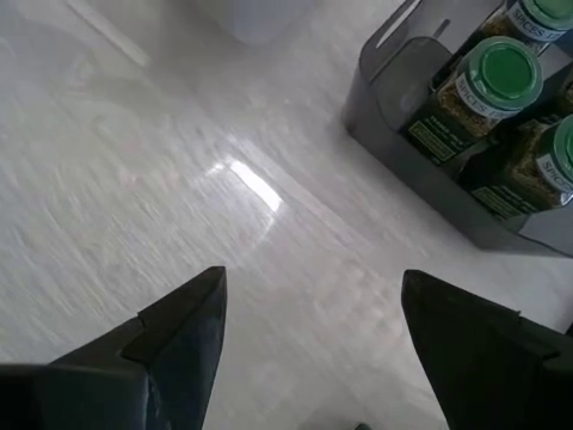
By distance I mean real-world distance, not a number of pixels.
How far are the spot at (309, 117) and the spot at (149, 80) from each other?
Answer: 13.5 cm
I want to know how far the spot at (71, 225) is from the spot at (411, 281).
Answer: 26.8 cm
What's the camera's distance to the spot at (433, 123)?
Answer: 26.0 cm
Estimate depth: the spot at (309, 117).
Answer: 32.3 cm
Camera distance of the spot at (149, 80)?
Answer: 31.3 cm
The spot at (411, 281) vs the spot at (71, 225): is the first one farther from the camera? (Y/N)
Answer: N
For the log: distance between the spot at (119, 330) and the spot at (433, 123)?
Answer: 24.5 cm
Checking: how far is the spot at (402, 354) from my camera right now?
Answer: 29.5 cm
